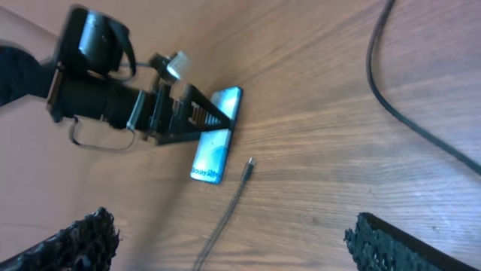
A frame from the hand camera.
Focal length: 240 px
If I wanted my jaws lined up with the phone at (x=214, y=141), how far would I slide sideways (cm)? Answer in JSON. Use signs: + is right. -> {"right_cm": -3.9}
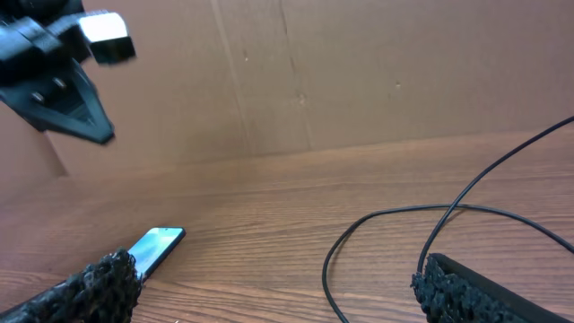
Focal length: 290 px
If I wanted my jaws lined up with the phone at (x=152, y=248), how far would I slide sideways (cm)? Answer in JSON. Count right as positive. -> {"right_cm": -20.3}
